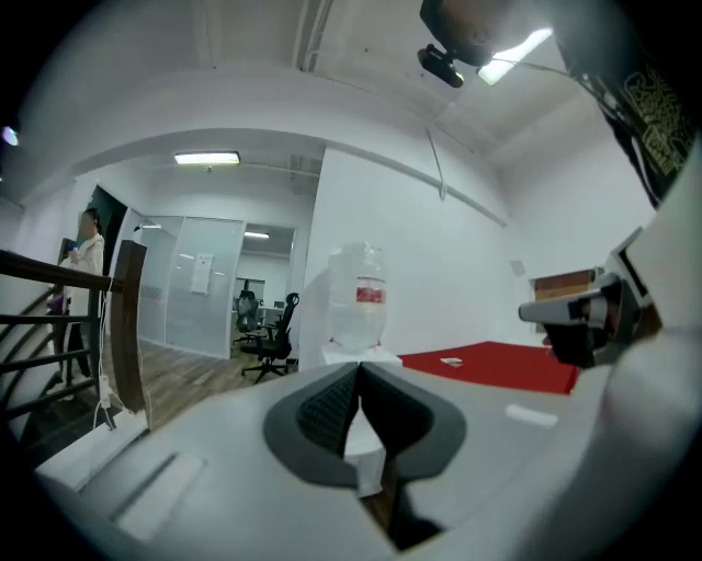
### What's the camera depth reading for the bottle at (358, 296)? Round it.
0.6 m

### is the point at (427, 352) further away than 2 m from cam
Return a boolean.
False

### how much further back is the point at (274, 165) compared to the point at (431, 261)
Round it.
0.9 m

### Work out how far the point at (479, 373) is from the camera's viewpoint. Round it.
0.6 m

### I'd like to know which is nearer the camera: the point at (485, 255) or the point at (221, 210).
The point at (485, 255)

